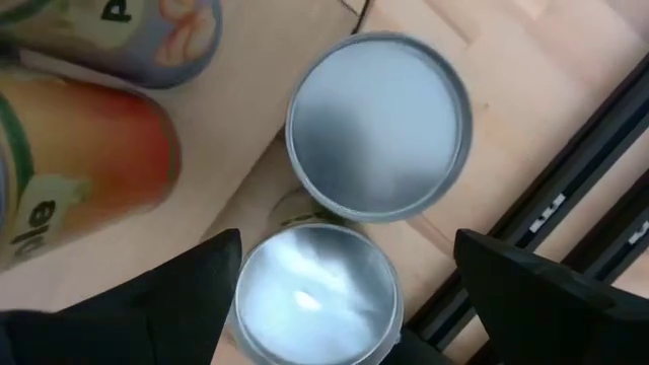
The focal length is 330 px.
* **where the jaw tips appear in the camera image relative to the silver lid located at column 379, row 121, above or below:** below
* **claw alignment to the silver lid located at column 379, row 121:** 1.0 cm right, 3.5 cm up
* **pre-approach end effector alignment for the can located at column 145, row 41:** 7.2 cm left, 6.3 cm up
